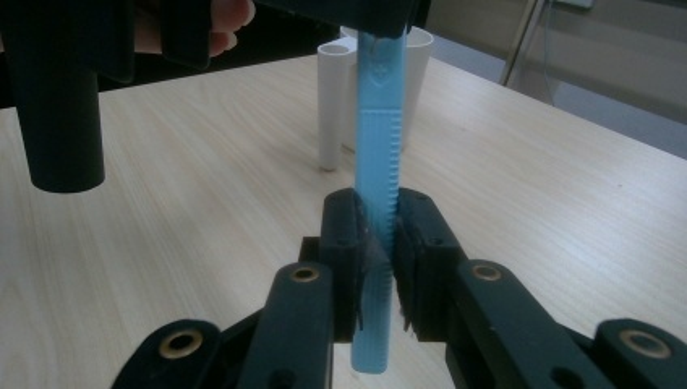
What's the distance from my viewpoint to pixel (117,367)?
16.5 cm
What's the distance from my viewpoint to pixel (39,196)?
24.8 cm
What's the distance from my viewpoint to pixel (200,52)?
14.2 cm
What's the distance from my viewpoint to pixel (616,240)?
25.6 cm
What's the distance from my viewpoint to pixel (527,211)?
27.4 cm
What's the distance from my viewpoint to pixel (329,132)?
26.9 cm
